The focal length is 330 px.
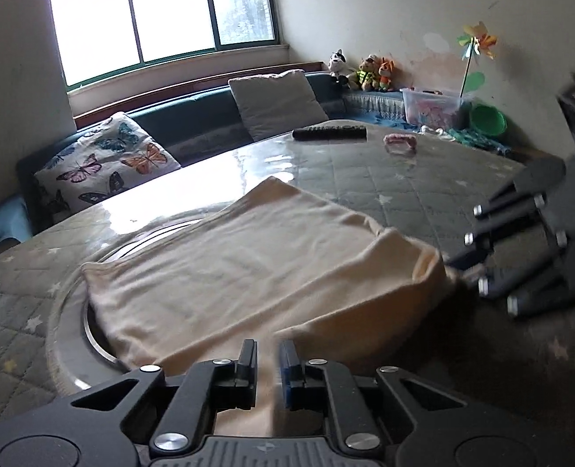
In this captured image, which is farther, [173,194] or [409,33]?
[409,33]

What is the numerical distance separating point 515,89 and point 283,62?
7.134 feet

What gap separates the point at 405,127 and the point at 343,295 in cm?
194.5

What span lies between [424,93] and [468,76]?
323 mm

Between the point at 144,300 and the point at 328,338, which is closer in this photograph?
the point at 328,338

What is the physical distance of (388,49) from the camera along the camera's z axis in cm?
212.1

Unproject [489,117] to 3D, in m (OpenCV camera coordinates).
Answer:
(1.247, -0.750, 1.661)

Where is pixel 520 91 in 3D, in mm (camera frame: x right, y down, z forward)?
(1410, -903, 1476)

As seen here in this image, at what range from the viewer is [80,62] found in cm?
196.3

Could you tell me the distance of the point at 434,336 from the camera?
0.710ft

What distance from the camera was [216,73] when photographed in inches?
102.06

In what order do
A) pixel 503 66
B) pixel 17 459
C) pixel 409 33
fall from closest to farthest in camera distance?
pixel 17 459, pixel 503 66, pixel 409 33

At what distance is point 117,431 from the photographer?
53 mm

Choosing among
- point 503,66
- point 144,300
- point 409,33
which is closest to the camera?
point 144,300

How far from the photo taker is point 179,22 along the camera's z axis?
2.339 m

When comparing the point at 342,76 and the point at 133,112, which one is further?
the point at 342,76

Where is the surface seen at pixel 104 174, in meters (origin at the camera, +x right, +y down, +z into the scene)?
(-0.839, -0.293, 1.341)

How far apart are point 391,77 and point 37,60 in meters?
2.387

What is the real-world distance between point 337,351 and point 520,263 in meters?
0.240

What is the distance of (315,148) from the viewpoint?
2.104ft

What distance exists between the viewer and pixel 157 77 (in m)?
2.291

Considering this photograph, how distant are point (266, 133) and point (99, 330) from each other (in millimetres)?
1939

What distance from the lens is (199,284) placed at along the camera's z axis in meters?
0.300
